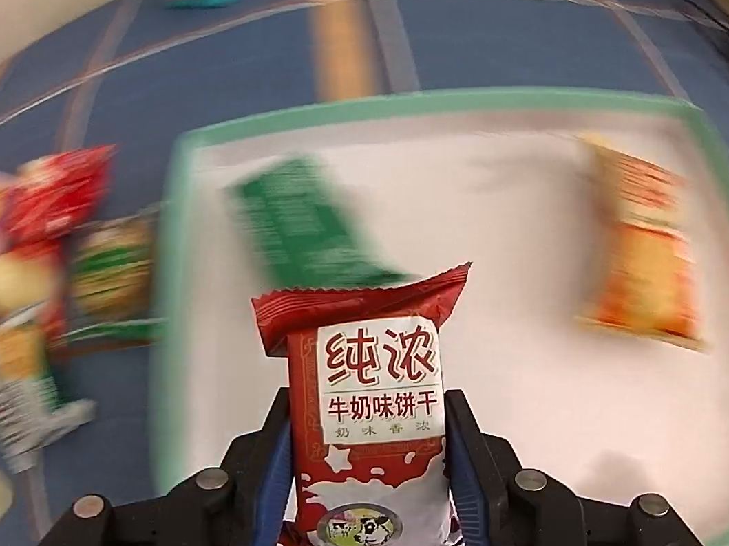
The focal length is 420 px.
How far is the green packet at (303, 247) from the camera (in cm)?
17.0
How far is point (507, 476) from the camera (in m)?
0.07
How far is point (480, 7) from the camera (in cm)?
24.9
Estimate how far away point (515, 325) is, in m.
0.17
